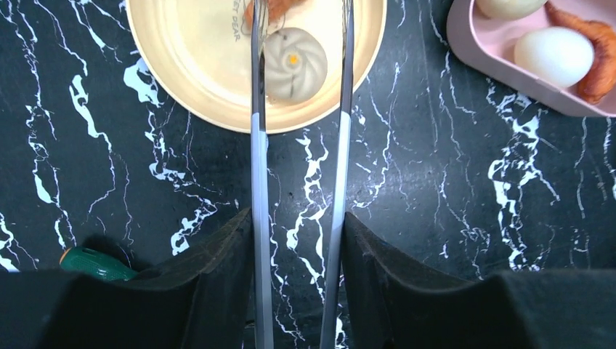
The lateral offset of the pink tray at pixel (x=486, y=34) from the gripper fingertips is one hundred seventy millimetres right.
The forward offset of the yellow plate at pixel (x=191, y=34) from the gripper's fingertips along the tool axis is one hundred seventy-two millimetres.
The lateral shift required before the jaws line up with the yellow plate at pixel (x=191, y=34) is eighty-nine millimetres left.
